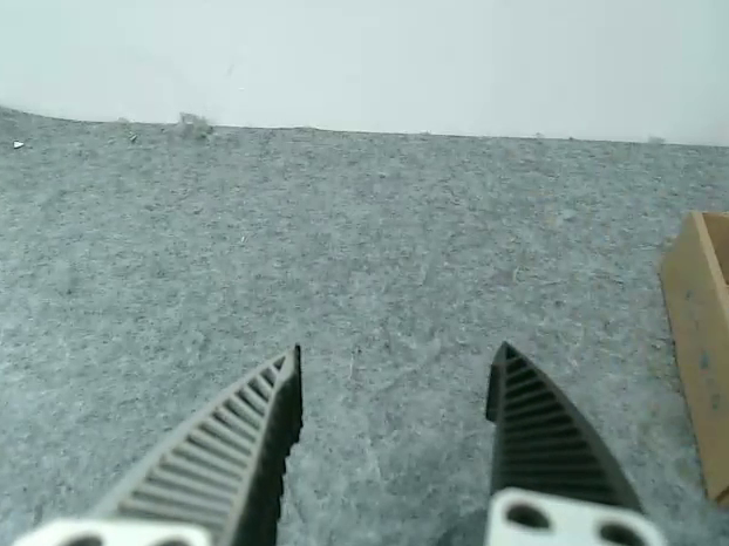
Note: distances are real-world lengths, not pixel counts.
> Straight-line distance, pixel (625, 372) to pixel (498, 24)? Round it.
26 cm
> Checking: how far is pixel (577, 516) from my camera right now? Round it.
7 cm
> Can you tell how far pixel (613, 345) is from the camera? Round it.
27 cm
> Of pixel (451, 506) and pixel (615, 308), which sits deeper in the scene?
Pixel (615, 308)
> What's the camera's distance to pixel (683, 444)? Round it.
23 cm
